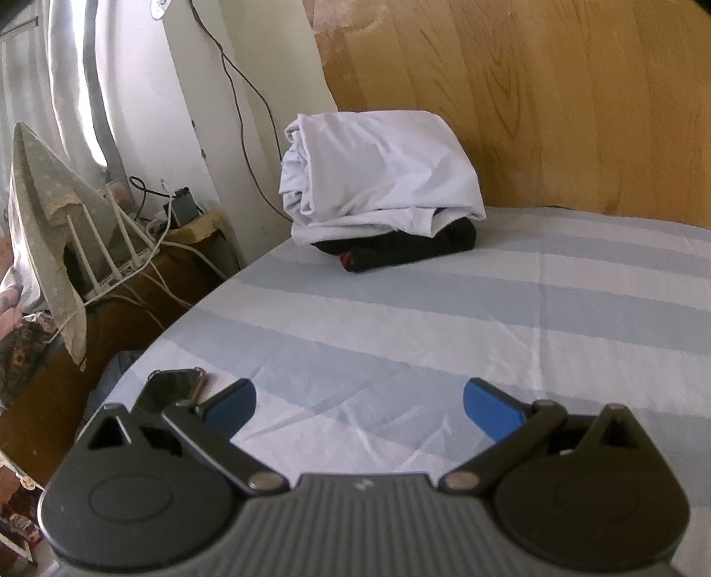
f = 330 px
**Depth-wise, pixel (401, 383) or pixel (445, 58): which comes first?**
pixel (401, 383)

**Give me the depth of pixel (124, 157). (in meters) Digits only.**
0.642

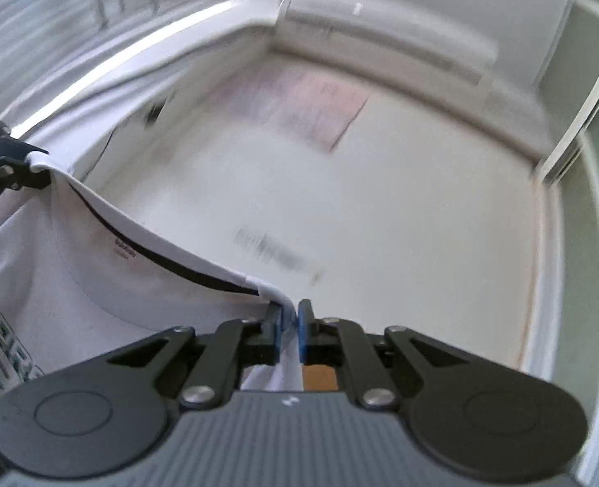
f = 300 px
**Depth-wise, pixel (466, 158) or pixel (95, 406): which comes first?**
pixel (95, 406)

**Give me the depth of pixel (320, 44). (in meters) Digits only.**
1.282

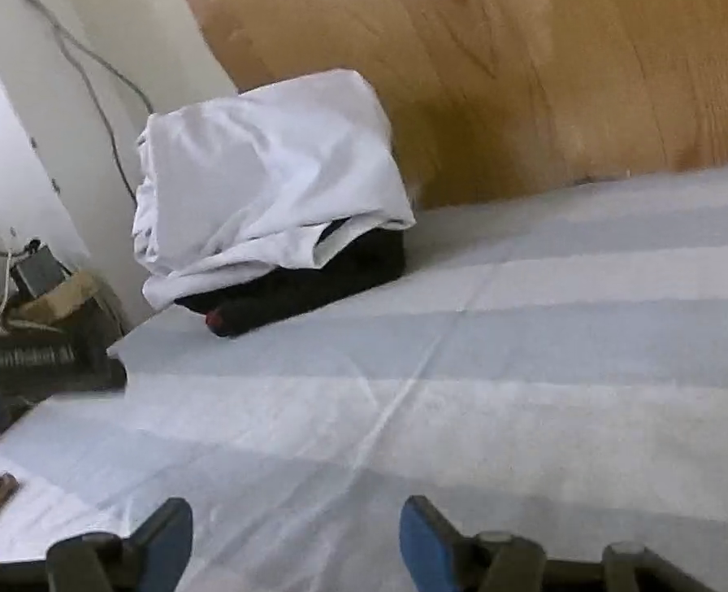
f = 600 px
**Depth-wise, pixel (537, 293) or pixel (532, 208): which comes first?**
pixel (537, 293)

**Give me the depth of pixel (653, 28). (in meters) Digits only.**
0.386

